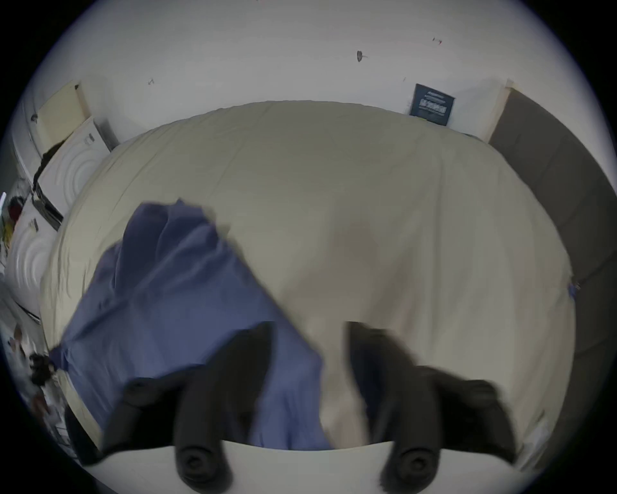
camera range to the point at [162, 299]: 144 millimetres
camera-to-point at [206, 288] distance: 157 millimetres
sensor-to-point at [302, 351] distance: 138 millimetres
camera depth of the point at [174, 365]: 115 millimetres
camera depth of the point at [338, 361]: 136 millimetres
